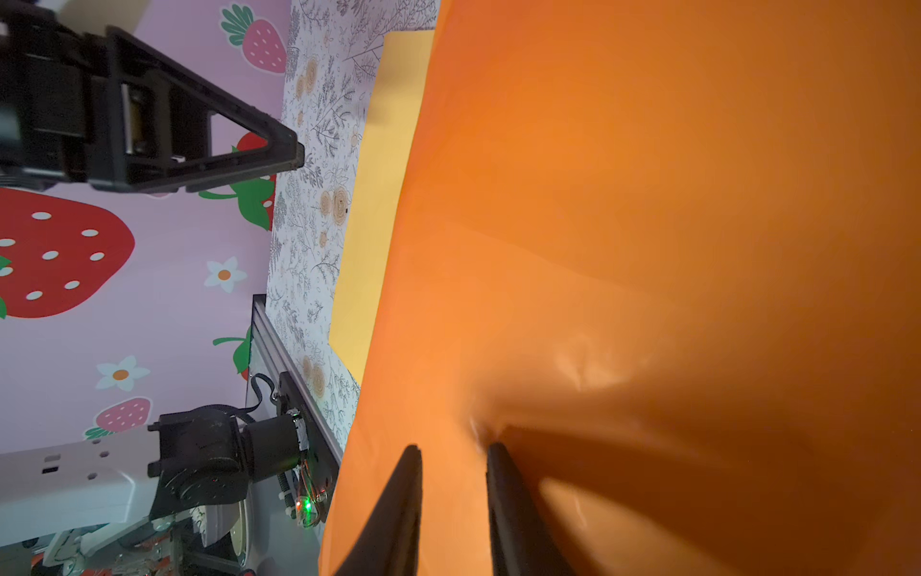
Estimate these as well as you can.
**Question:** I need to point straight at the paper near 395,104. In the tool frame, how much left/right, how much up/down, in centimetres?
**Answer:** Move 5.3 centimetres to the left and 9.1 centimetres up.

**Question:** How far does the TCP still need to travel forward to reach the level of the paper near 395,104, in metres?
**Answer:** 0.242 metres.

